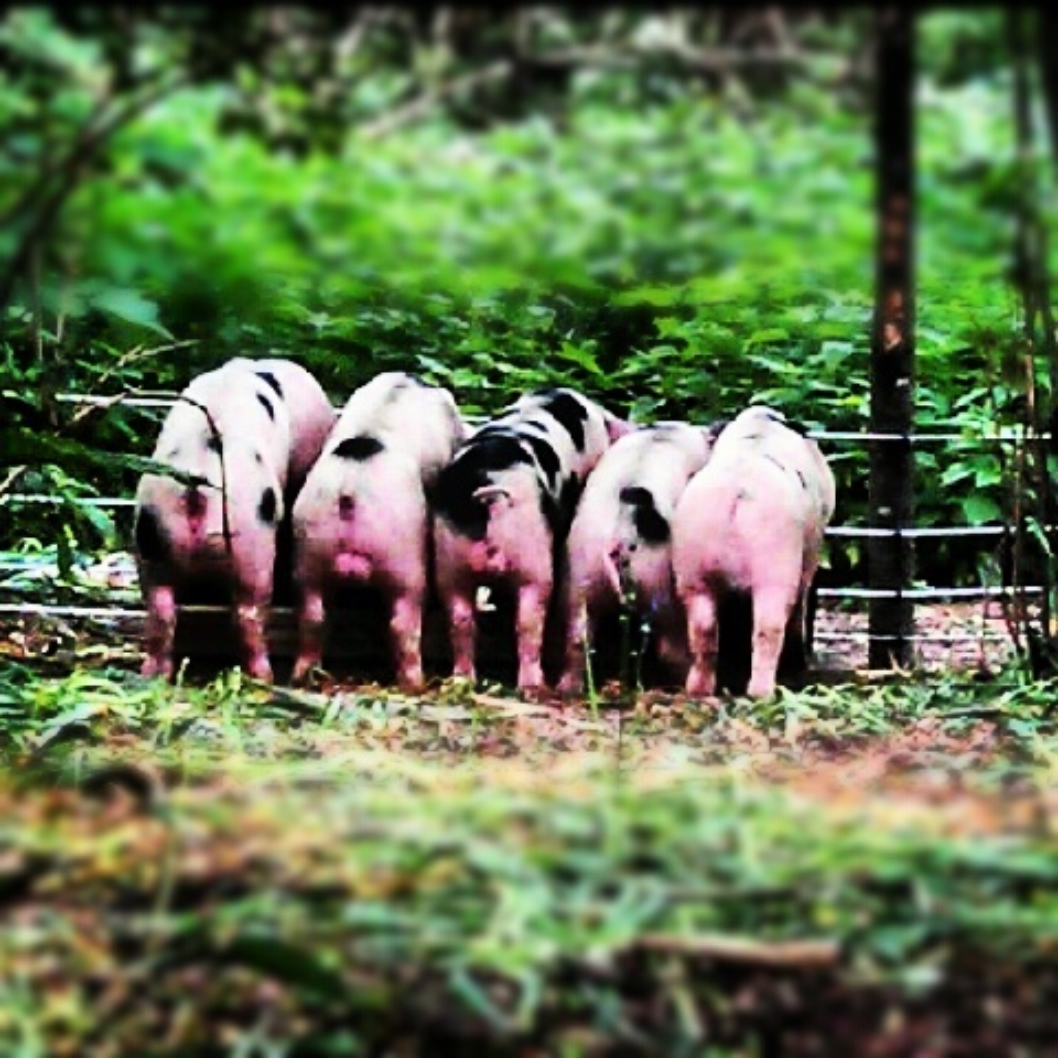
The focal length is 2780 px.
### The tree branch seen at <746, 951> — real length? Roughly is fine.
1 foot.

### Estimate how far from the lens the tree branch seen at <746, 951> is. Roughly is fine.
12 feet.

